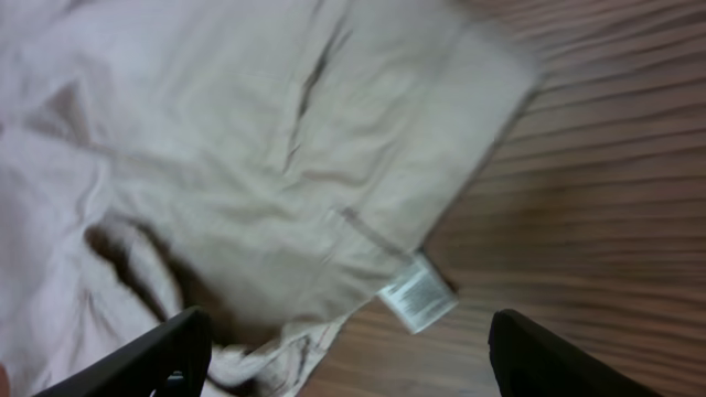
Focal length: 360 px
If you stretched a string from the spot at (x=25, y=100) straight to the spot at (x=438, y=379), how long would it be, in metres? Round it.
About 0.46 m
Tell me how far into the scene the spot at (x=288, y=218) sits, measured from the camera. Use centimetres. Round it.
About 24 cm
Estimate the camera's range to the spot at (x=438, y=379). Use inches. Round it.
About 8 in
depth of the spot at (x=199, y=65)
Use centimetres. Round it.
About 26 cm
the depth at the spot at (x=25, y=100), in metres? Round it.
About 0.36 m
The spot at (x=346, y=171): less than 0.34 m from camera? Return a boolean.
True
